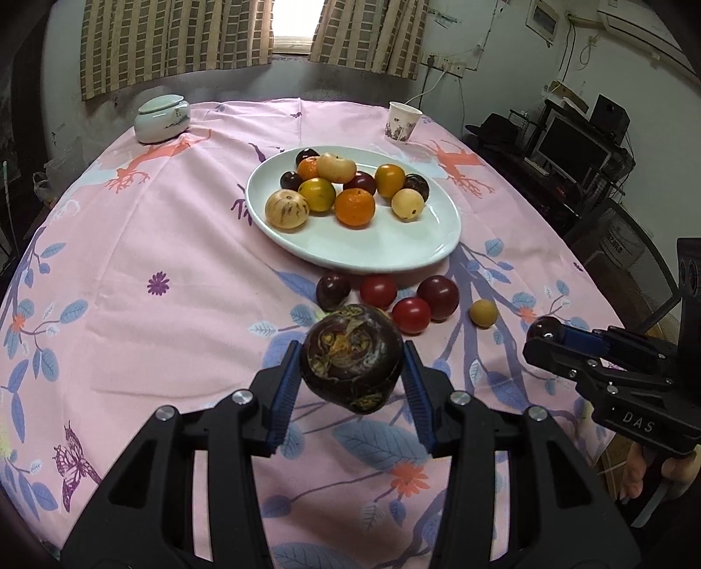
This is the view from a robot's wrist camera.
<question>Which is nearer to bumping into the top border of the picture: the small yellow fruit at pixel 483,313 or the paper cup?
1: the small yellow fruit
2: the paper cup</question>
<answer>2</answer>
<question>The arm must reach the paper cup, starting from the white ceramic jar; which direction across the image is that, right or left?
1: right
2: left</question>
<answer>1</answer>
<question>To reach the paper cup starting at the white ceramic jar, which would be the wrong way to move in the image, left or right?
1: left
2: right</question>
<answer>1</answer>
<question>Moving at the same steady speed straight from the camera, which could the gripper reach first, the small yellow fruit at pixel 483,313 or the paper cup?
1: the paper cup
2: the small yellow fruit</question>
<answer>2</answer>
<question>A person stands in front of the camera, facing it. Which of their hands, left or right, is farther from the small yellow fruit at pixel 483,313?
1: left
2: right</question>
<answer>2</answer>
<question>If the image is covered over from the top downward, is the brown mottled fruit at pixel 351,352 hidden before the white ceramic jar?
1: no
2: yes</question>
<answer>1</answer>
